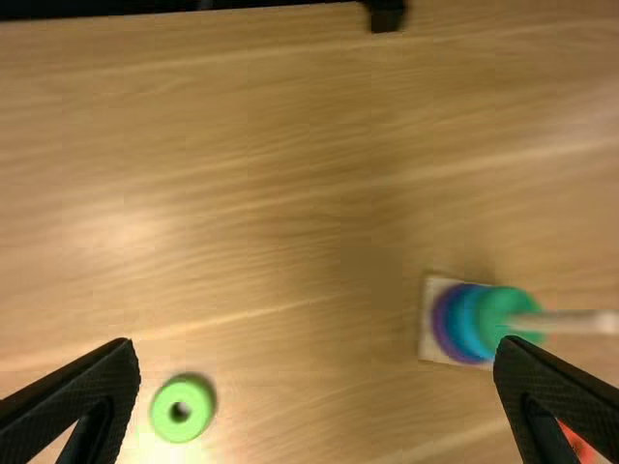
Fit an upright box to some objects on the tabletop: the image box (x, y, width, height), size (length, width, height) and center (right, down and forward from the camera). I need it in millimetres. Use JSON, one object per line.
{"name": "green ring", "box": [150, 376, 66, 67], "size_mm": [51, 51, 21], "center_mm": [-110, 155, 333]}

